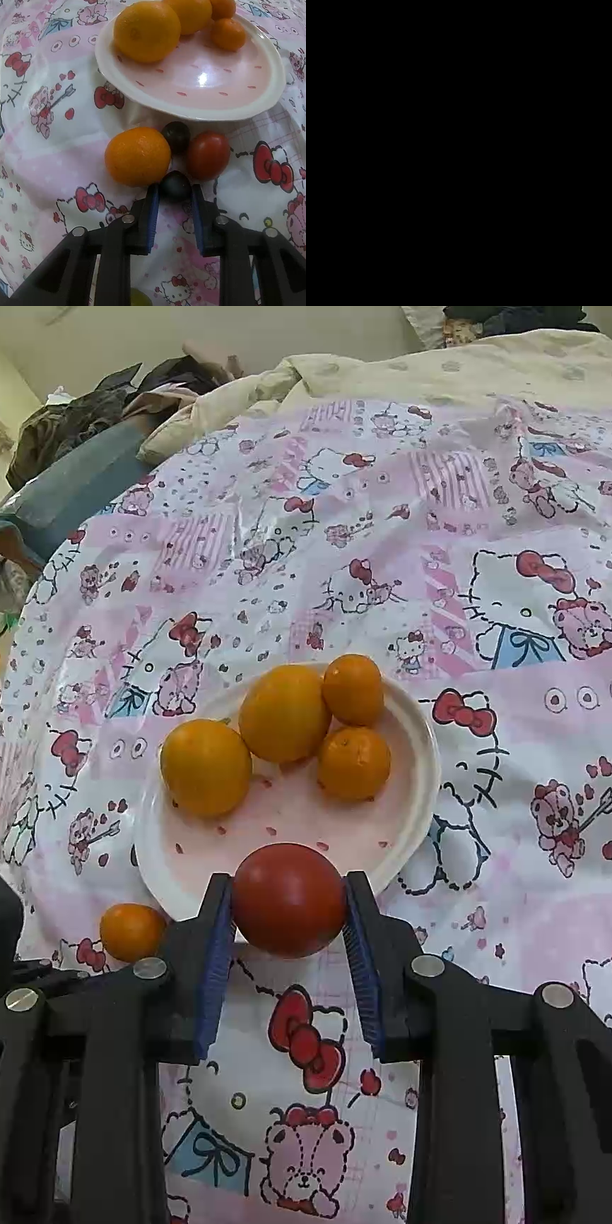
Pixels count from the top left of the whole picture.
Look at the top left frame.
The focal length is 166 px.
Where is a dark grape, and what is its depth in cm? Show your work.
Location: (175, 189)
Edge pixels: (170, 200), (182, 173)
Apparent size = √((182 − 170)² + (200 − 173)²) = 30 px
True size ≈ 2.1 cm
Depth = focal length × true size / apparent size = 166 × 2.1 / 30 = 11.6 cm
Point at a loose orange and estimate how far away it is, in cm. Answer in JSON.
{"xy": [137, 156], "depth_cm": 9.4}
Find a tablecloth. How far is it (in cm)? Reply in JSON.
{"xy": [280, 189], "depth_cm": 12.9}
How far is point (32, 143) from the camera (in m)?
0.101
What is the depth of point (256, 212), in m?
0.121
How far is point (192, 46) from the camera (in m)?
0.162
